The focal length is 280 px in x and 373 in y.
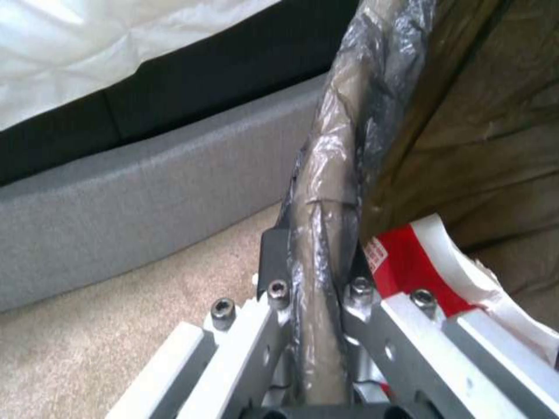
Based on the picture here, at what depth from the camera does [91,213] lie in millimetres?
439

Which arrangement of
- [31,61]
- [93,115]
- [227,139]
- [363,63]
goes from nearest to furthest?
[363,63], [31,61], [93,115], [227,139]

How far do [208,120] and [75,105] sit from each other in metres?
0.183

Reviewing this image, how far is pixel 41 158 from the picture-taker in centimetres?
39.0

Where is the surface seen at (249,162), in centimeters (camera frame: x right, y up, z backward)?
(-5.5, 6.8, -52.9)

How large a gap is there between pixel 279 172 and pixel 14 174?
1.373 feet

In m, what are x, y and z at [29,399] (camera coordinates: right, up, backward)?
(-0.369, -0.210, -0.416)

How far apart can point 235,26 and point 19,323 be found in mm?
516

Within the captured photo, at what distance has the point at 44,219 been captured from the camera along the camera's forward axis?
0.415m

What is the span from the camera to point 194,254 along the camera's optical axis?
0.561 m

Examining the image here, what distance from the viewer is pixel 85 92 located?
1.127 ft

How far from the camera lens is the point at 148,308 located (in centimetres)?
49.8

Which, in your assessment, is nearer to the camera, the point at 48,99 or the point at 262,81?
the point at 48,99

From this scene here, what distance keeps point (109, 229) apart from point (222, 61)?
0.278 m

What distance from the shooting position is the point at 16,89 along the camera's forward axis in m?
0.305

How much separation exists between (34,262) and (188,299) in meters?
0.243

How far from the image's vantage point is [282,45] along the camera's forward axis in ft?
1.537

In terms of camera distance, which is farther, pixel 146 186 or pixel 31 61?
pixel 146 186

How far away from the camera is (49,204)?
1.333 ft

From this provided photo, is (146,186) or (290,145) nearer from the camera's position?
(146,186)

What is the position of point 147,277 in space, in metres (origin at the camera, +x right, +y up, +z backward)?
(-0.246, -0.095, -0.530)

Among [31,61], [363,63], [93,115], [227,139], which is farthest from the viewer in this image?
[227,139]

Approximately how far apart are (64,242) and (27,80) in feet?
0.710
